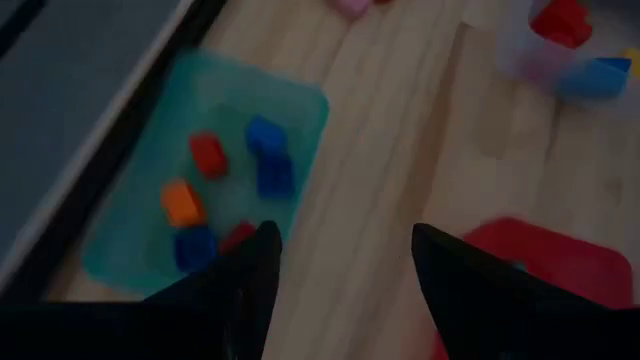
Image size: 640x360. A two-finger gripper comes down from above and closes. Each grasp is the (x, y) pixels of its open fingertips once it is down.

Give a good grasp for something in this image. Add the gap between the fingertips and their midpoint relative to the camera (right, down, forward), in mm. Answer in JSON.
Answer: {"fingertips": [[189, 170], [235, 151]], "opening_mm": 44, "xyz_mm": [-99, -20, 292]}

